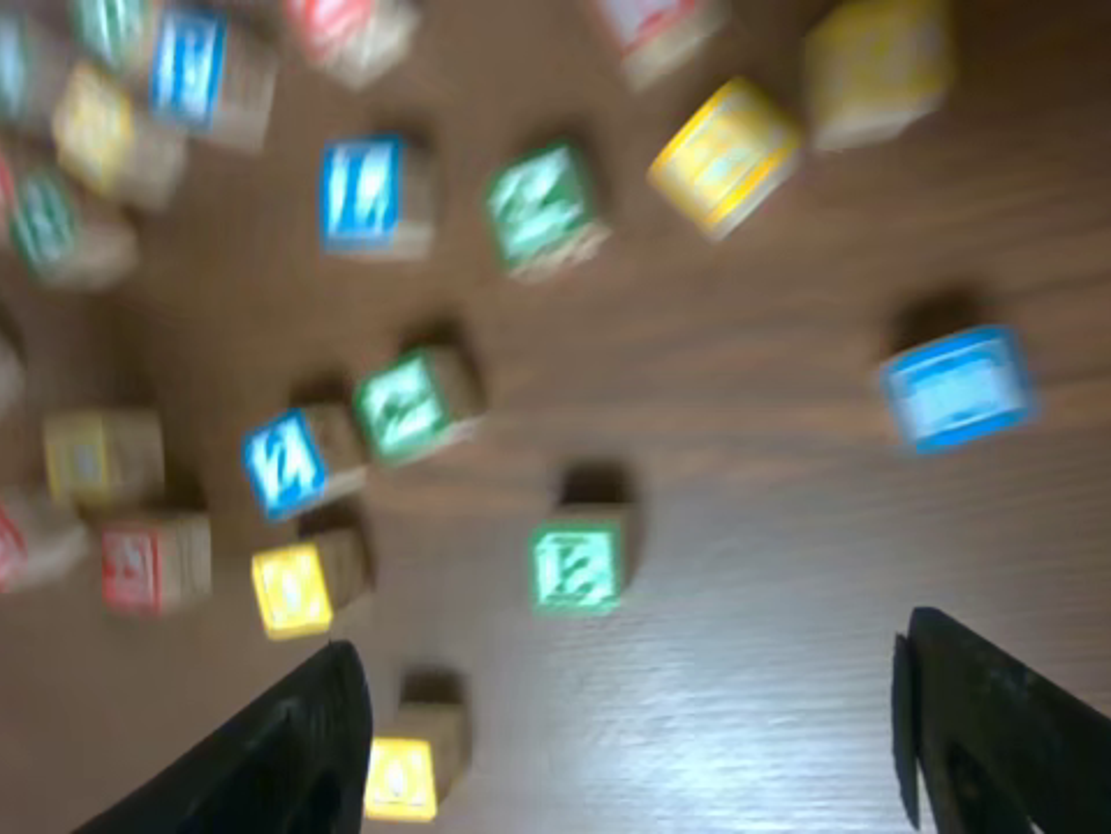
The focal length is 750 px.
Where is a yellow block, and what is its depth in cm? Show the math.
Location: (283, 568)
Endpoints: (282, 550), (302, 636)
Apparent span = √((302 − 282)² + (636 − 550)²) = 88 px
Real span ≈ 3.4 cm
Depth = focal length × real span ÷ apparent span = 750 × 3.4 ÷ 88 = 29.0 cm
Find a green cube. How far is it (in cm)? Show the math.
Location: (540, 198)
Endpoints: (495, 230), (590, 194)
Apparent span = √((590 − 495)² + (230 − 194)²) = 102 px
Real span ≈ 3.5 cm
Depth = focal length × real span ÷ apparent span = 750 × 3.5 ÷ 102 = 25.7 cm
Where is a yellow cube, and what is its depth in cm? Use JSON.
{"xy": [880, 68], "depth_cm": 22.5}
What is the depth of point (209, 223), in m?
0.317
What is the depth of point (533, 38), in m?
0.279
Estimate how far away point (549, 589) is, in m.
0.262
